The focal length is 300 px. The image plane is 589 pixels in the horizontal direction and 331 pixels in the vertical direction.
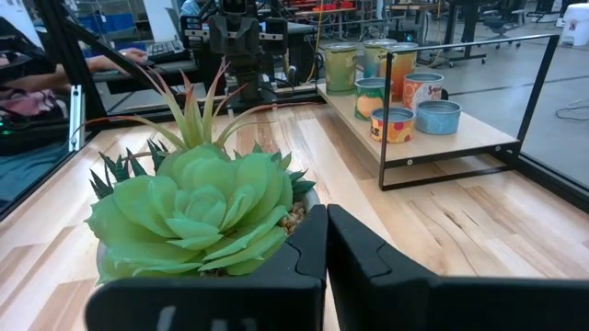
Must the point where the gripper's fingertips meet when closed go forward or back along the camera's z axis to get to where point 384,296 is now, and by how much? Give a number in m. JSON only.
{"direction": "back", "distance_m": 0.056}

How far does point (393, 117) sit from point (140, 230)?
387 millimetres

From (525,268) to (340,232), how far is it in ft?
0.936

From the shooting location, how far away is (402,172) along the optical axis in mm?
435

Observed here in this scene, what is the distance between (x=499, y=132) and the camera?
43.2cm

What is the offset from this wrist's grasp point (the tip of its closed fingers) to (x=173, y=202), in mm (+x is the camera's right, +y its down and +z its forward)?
(-63, -4, 17)

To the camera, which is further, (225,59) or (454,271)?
(225,59)

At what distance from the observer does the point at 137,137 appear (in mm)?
637

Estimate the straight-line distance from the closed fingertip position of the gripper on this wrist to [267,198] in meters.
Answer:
0.041

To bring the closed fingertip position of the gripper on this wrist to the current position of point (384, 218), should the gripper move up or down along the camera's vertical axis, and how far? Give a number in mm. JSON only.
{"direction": "down", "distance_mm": 40}

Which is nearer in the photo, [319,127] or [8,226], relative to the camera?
[8,226]

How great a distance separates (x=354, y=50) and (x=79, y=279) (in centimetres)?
58.3

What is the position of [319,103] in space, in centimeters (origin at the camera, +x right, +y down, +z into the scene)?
(5.2, -16.0, 74.4)

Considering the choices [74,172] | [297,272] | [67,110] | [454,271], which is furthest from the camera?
[67,110]

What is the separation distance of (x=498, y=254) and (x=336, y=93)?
448mm

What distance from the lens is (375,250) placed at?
7.1cm

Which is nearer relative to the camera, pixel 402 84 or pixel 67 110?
pixel 402 84

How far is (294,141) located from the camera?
21.96 inches

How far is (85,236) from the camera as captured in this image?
354 mm

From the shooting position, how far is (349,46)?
612 millimetres

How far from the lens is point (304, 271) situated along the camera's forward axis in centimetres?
6.2

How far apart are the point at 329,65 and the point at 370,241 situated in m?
0.608

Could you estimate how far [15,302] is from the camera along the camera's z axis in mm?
278

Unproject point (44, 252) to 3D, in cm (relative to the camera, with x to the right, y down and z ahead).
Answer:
(-28.5, 9.4, 33.5)

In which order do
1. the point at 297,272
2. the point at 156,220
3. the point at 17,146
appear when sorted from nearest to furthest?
the point at 297,272, the point at 156,220, the point at 17,146

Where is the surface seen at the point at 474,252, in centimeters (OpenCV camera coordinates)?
(17.3, 8.3, 29.5)

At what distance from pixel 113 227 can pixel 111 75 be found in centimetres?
110.9
